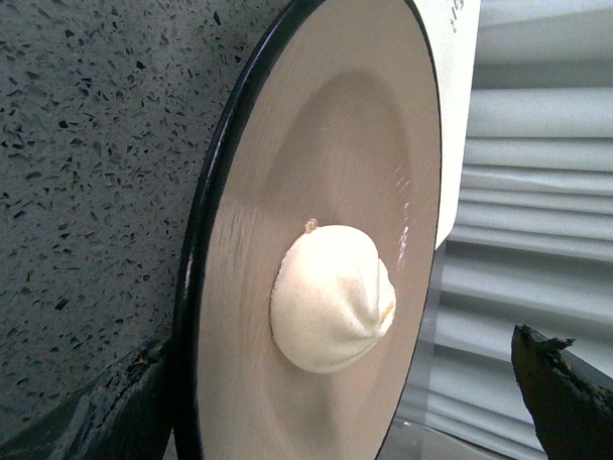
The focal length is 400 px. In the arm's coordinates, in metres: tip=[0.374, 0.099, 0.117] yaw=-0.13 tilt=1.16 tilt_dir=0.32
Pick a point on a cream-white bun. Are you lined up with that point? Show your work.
Cream-white bun: pixel (333, 305)
Spot straight below the gripper: (149, 304)
Error right in the image ≈ 0.032 m
Error up in the image ≈ -0.001 m
Image right, in the arm's axes = (cos(yaw), sin(yaw)) = (cos(-0.13), sin(-0.13)) = (0.992, -0.130)
Image up, in the arm's axes = (-sin(yaw), cos(yaw)) = (0.130, 0.992)
Move = error right × image right + error up × image up = 0.032 × (0.992, -0.130) + (-0.001) × (0.130, 0.992) = (0.032, -0.005) m
Target = tip + move = (0.374, 0.099) + (0.032, -0.005) = (0.406, 0.094) m
Length of the move = √(0.032² + (-0.005)²) = 0.032 m
Lined up (within 0.02 m)? 0.032 ≥ 0.02, so no
